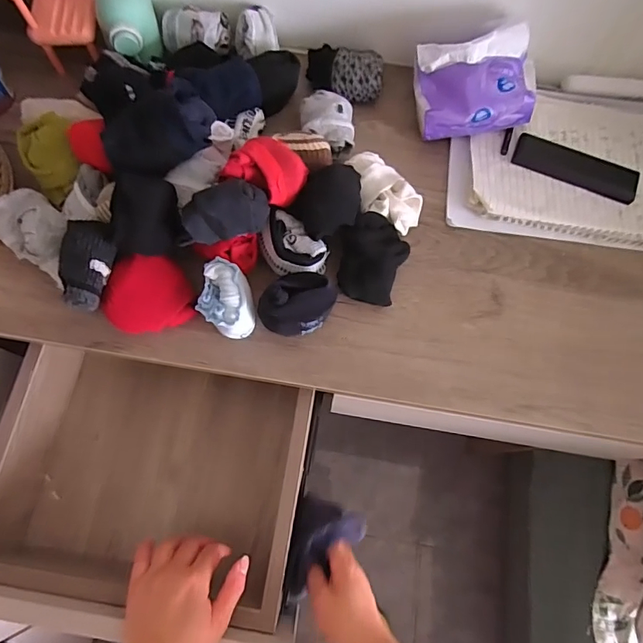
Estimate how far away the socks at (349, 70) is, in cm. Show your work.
Endpoints: (306, 74), (383, 74)
Actual size ≈ 9.4 cm
Apparent size = 383 − 306 = 77 px
Focal length ≈ 450 px
Distance from the camera = focal length × actual size / apparent size = 450 × 9.4 / 77 = 54.9 cm
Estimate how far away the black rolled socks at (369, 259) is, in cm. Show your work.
Endpoints: (385, 217), (354, 300)
Actual size ≈ 9.2 cm
Apparent size = √((385 − 354)² + (300 − 217)²) = 89 px
Distance from the camera = focal length × actual size / apparent size = 450 × 9.2 / 89 = 46.5 cm
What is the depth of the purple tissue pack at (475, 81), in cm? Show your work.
Endpoints: (413, 91), (534, 71)
Actual size ≈ 14.0 cm
Apparent size = √((534 − 413)² + (91 − 71)²) = 123 px
Distance from the camera = focal length × actual size / apparent size = 450 × 14.0 / 123 = 51.2 cm
